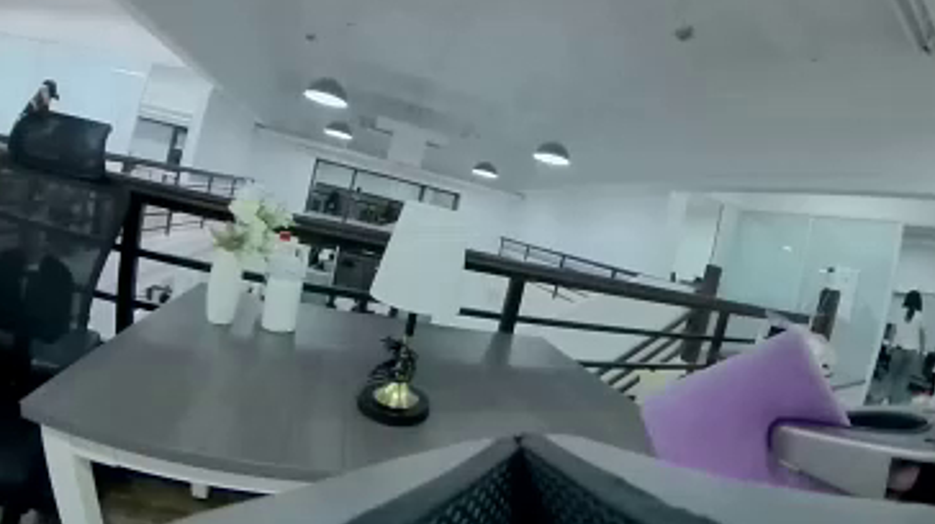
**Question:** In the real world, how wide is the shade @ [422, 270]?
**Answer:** 12.8 cm wide.

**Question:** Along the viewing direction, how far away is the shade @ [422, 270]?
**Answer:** I'd estimate 60.9 cm.

